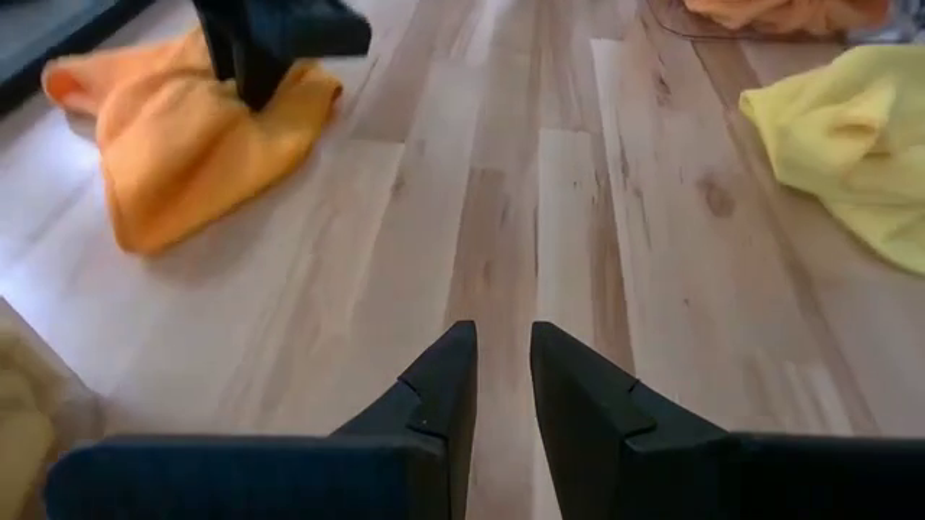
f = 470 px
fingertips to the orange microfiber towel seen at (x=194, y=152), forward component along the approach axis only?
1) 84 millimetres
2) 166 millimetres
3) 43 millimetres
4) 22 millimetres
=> 2) 166 millimetres
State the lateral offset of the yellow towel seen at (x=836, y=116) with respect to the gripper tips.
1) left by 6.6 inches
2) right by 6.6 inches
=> 2) right by 6.6 inches
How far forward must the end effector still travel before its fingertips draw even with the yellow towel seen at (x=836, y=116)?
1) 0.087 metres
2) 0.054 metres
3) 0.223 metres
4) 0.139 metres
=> 4) 0.139 metres
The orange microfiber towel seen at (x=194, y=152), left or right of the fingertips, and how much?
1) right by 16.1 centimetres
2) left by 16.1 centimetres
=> 2) left by 16.1 centimetres
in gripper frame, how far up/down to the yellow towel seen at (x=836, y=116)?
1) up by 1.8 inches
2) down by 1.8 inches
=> 1) up by 1.8 inches
